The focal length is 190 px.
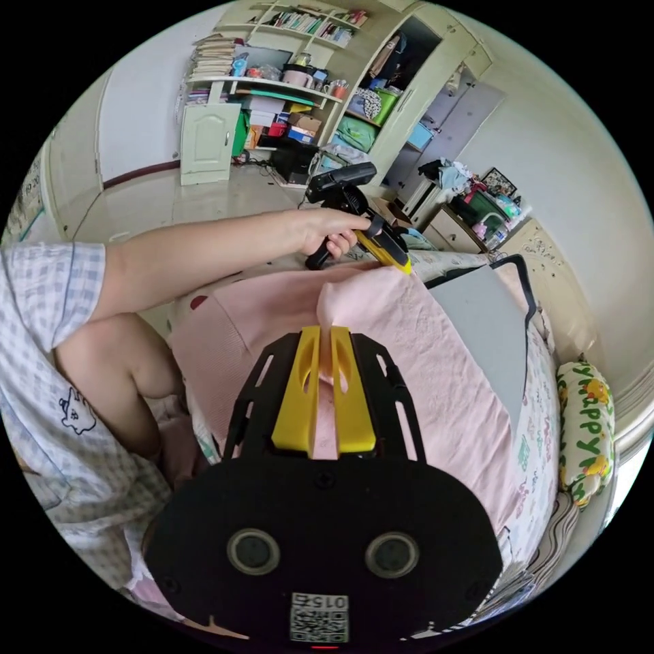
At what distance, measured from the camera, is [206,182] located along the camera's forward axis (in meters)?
1.17

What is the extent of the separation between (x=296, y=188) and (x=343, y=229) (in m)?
1.82

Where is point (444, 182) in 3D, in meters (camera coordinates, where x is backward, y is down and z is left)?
(-1.259, -1.365, -1.104)

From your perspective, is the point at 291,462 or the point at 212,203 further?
the point at 212,203

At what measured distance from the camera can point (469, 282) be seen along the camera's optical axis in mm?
555

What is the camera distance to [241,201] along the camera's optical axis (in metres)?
1.18

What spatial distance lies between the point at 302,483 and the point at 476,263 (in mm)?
1249

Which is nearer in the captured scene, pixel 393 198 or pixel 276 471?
pixel 276 471

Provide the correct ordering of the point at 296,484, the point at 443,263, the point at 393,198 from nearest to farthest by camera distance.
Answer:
the point at 296,484
the point at 443,263
the point at 393,198

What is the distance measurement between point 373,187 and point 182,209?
2.17 m

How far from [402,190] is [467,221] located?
48.83 inches

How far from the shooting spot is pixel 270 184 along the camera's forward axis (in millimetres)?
1436

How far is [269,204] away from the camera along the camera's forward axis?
1.27m

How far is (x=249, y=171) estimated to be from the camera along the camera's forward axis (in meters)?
1.47

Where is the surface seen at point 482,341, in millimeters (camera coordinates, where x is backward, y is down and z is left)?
(-374, 30, -383)

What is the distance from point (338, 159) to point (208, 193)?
103.3 centimetres

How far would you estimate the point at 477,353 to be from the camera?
341mm

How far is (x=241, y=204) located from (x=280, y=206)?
30.5cm

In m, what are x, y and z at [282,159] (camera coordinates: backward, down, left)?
(-1.449, -1.717, 0.446)

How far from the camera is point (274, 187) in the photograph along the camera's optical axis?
4.705 feet

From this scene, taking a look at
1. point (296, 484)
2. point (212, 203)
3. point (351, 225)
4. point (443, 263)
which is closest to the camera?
point (296, 484)

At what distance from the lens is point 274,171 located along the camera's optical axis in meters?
1.56

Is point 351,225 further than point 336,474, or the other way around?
point 351,225
